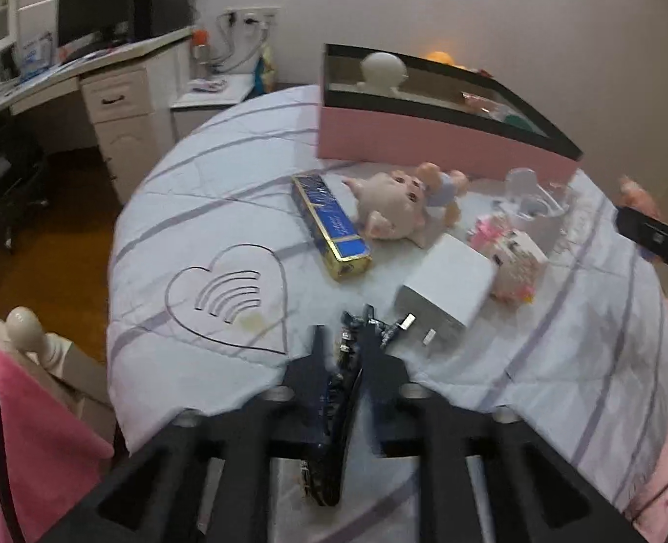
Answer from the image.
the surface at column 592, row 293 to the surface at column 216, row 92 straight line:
1.26 meters
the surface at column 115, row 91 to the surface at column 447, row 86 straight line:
1.01 meters
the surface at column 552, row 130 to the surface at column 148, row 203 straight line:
0.41 meters
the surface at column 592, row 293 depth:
0.17 meters
